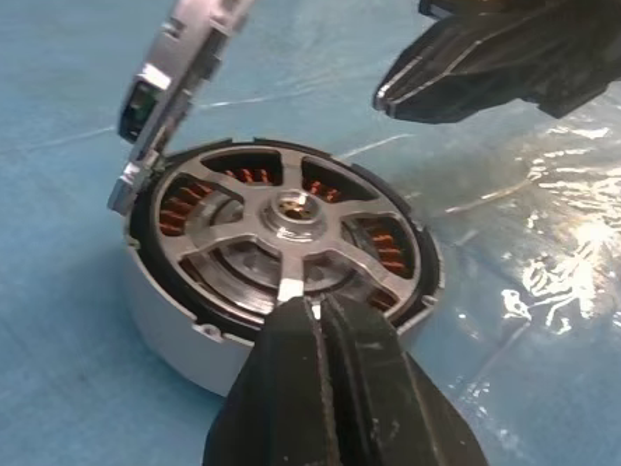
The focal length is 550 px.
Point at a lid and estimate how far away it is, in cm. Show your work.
Location: (209, 13)
Endpoints: (157, 35), (214, 71)
Apparent size = sqrt((214 - 157)^2 + (71 - 35)^2) = 67 px
Real size: about 1.4 cm
Depth = focal length * real size / apparent size = 550 * 1.4 / 67 = 11.5 cm
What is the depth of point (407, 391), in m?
0.068
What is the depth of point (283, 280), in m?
0.145
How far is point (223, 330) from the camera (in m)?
0.135
